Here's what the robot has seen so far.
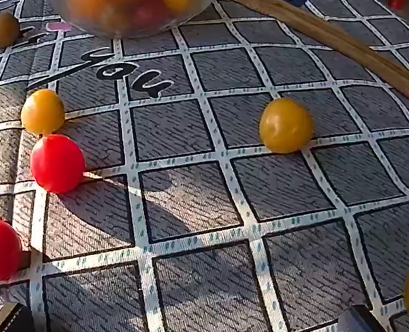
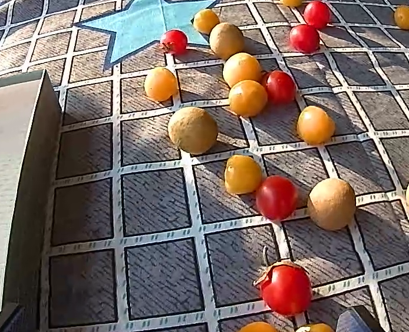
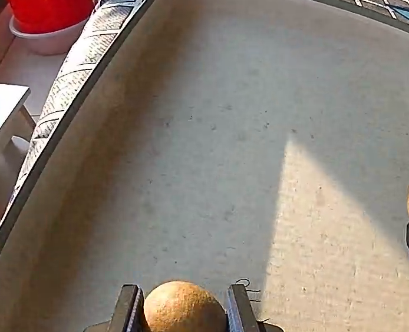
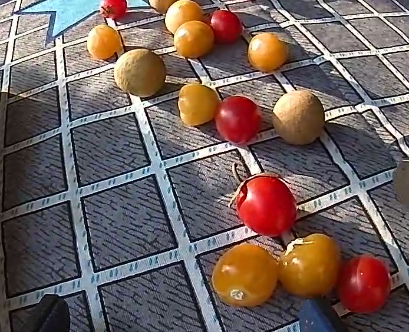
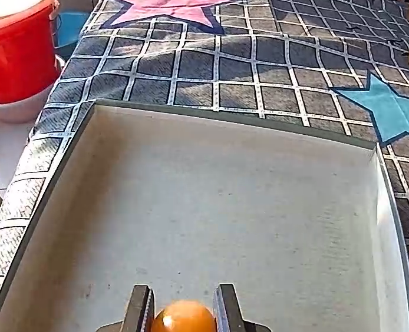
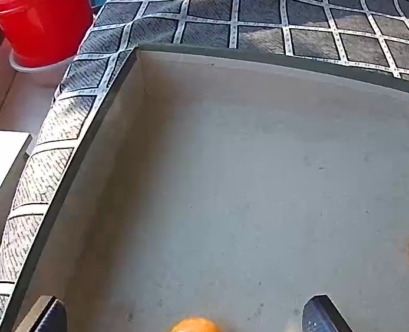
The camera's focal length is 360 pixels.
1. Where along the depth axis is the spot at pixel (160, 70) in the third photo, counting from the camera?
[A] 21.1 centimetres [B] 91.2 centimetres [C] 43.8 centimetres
[A]
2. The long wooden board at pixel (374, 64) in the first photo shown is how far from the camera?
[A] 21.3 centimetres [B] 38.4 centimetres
[A]
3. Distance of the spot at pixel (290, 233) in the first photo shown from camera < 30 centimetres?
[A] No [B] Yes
[B]
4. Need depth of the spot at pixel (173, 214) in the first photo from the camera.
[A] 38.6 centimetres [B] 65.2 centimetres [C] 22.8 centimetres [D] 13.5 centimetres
[D]
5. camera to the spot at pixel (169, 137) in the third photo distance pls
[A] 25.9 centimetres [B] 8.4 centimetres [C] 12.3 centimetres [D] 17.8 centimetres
[D]
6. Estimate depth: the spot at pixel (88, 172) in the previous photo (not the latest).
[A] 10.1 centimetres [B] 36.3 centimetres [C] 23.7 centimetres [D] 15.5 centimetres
[C]
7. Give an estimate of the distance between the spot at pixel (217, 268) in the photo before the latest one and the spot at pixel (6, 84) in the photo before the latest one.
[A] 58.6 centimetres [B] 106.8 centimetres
[B]
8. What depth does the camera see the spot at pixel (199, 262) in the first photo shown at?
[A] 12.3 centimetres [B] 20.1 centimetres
[A]
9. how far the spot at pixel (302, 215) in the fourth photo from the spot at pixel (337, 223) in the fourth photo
1.5 centimetres
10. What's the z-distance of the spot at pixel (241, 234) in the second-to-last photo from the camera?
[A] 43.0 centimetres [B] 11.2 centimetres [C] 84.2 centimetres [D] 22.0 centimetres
[D]
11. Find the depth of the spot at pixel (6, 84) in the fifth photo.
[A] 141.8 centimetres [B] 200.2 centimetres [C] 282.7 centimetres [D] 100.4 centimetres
[D]
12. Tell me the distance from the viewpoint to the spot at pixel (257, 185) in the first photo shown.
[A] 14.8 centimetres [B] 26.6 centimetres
[A]
